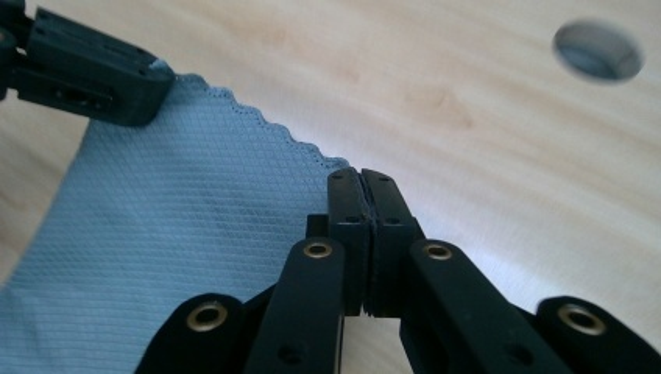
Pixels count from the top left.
Looking at point (194,215) and point (398,273), what sits nearer the lens is point (398,273).
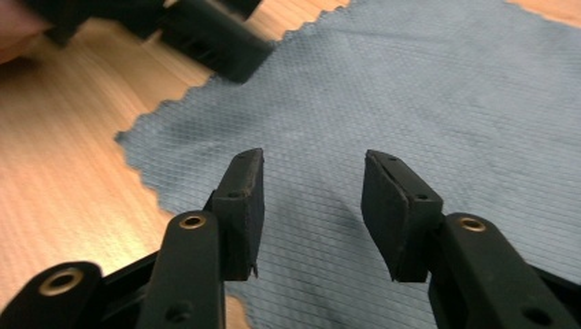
Looking at point (506,159) and point (391,262), what sits nearer the lens is point (391,262).
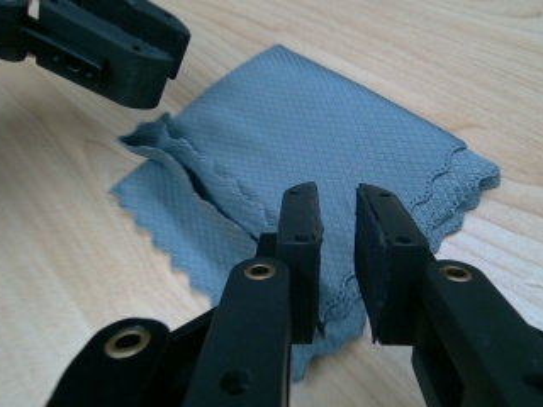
Looking at point (431,89) and point (70,77), what sits nearer the lens is point (70,77).
